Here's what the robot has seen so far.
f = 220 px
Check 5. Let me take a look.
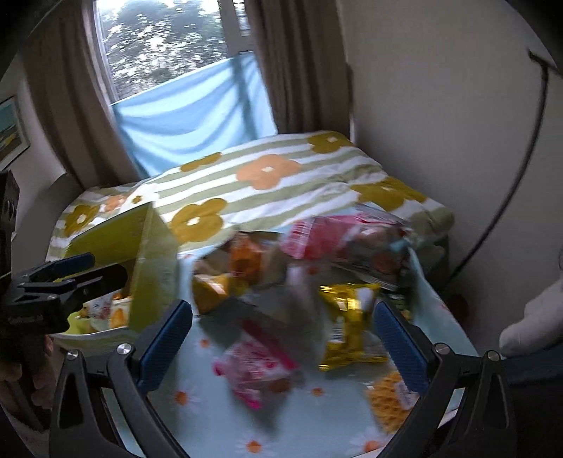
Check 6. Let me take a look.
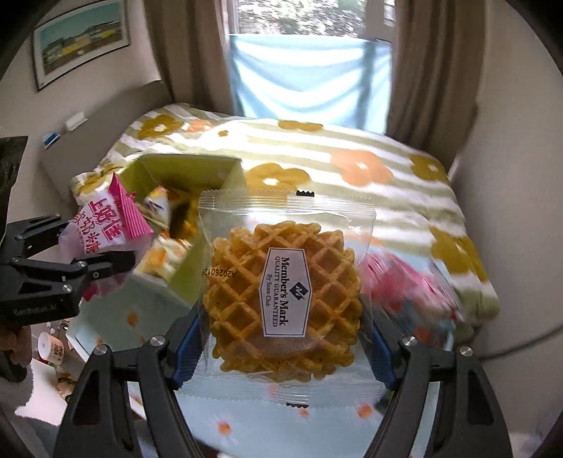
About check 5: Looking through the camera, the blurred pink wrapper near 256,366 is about 0.207 m away.
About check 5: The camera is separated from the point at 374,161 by 0.753 m.
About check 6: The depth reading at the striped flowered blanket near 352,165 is 0.750 m.
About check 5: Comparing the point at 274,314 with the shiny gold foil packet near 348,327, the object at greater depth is the point at 274,314.
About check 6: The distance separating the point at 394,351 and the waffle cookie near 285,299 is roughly 0.053 m.
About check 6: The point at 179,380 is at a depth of 0.063 m.
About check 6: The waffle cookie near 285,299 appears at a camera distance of 0.093 m.
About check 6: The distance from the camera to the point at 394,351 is 0.071 m.
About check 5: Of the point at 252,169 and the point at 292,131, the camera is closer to the point at 252,169.
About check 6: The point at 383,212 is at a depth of 0.611 m.
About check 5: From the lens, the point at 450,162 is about 0.511 m away.
